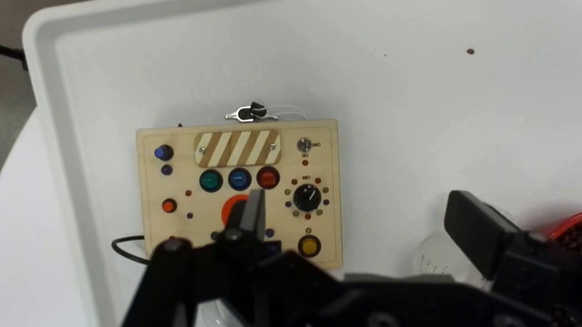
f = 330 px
Is the yellow button at x=309, y=246 less than 0.2m from the camera? Answer in JSON.
Answer:
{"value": false}
From this vantage point, how far off is the surface at x=272, y=80, in meters? Answer in JSON.
Answer:
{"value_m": 0.346}
At what distance from the camera does the surface at x=226, y=178 appear, in meters? Answer in JSON.
Answer:
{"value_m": 0.327}
If I'm looking through this camera, how far away is the surface at x=209, y=185, in meters? Answer in JSON.
Answer:
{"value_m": 0.324}
Work out how far the surface at x=473, y=110 is from the camera's viewpoint. Measure in meters. Answer in JSON.
Answer:
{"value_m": 0.346}
